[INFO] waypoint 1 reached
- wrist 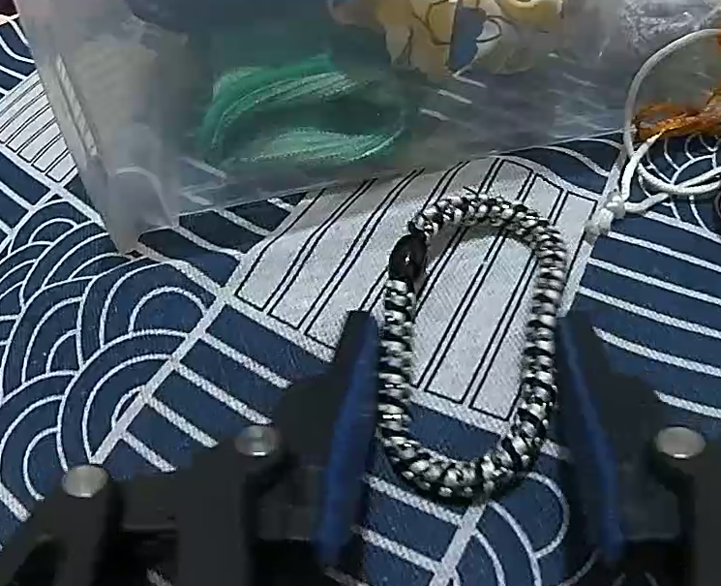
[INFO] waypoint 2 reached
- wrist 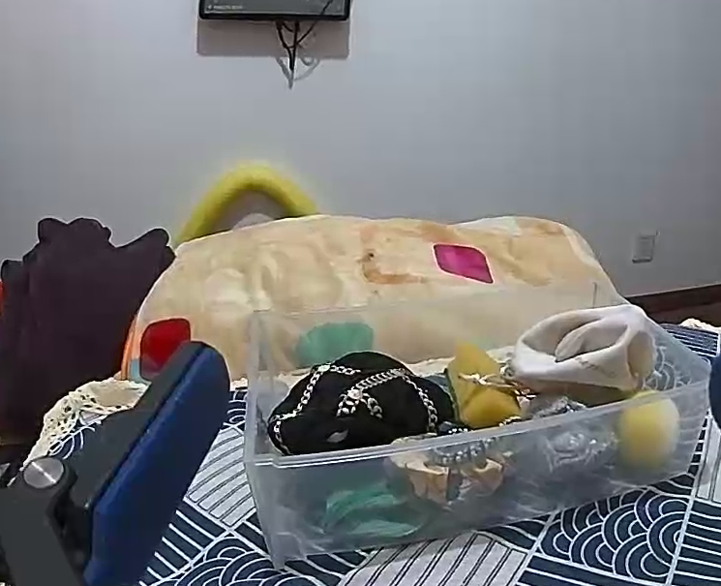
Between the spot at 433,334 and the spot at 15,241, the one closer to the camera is the spot at 433,334.
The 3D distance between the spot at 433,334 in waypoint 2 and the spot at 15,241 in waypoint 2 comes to 162.5 cm.
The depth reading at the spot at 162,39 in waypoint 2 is 144.7 cm.
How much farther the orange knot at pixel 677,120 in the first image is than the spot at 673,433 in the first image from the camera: 8.1 cm.
